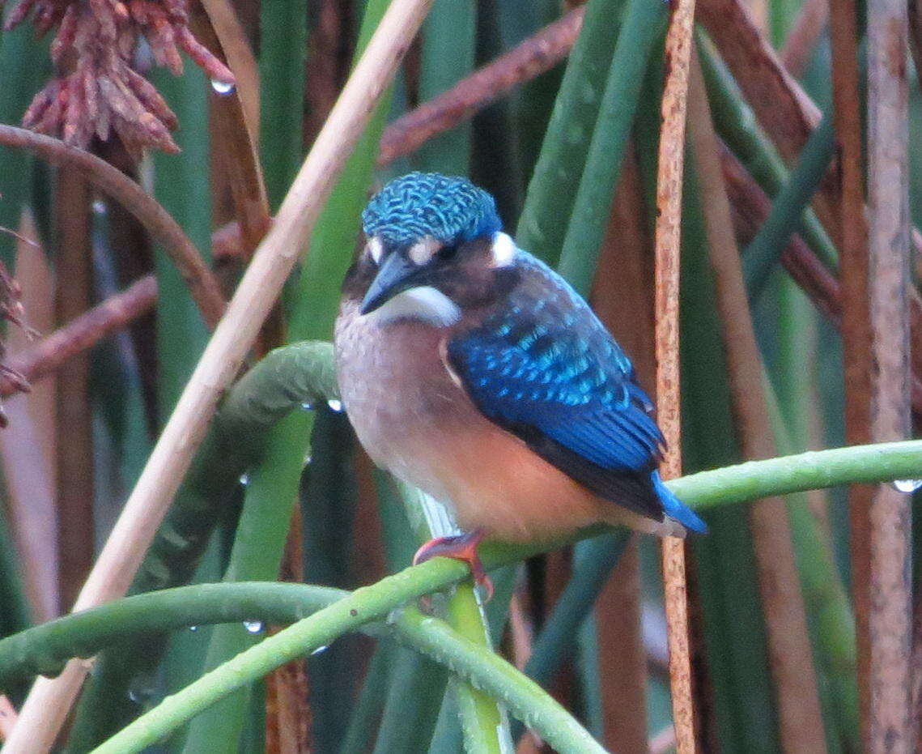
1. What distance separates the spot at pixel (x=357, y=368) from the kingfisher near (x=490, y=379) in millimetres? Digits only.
36
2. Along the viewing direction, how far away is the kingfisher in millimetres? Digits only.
526
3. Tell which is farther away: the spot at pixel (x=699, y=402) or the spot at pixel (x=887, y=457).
spot at pixel (x=699, y=402)
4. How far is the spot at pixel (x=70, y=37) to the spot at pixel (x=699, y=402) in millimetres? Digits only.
236
